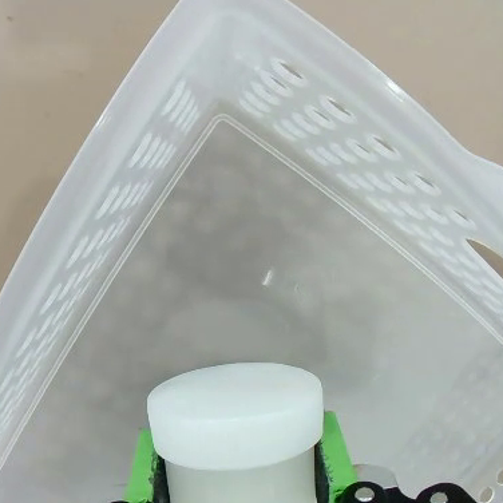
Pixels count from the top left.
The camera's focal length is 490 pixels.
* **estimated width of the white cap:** 1.9 in.
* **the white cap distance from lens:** 4.7 in.
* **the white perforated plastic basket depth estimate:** 6.1 in.
